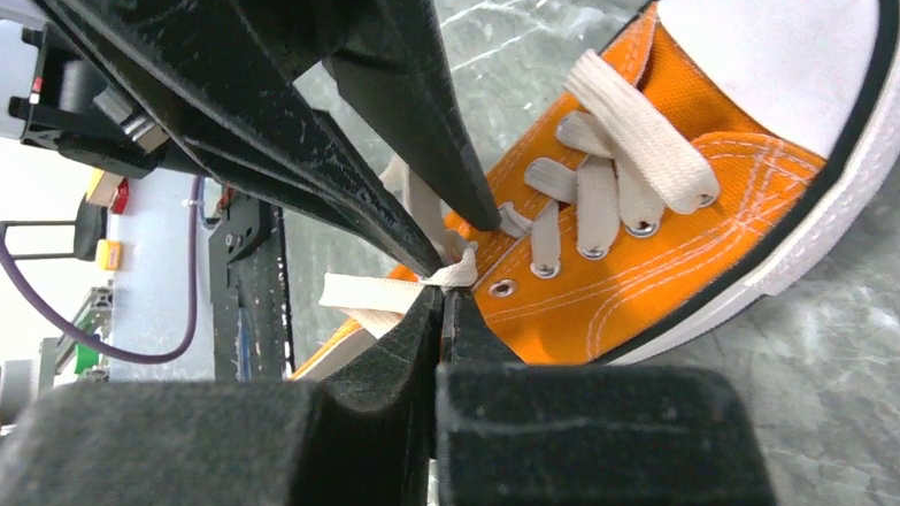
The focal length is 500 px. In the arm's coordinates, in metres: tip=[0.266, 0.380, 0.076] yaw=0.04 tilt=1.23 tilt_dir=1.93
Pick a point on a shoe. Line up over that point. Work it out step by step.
Shoe: pixel (691, 177)
Where the gripper would land: (486, 300)
Offset right in the image ~ 0.070 m
Offset up in the image ~ 0.022 m
Image right, in the arm's axes = (cos(yaw), sin(yaw)) = (cos(0.04), sin(0.04)) = (0.999, 0.040)
Image up, in the arm's axes = (-sin(yaw), cos(yaw)) = (-0.040, 0.999)
Move = offset right * image right + offset up * image up = 0.070 * (0.999, 0.040) + 0.022 * (-0.040, 0.999) = (0.069, 0.025) m
New position = tip + move = (0.266, 0.380) + (0.069, 0.025) = (0.335, 0.405) m
Length of the move = sqrt(0.069**2 + 0.025**2) = 0.073 m
Already lined up (within 0.02 m)? 0.073 >= 0.02, so no
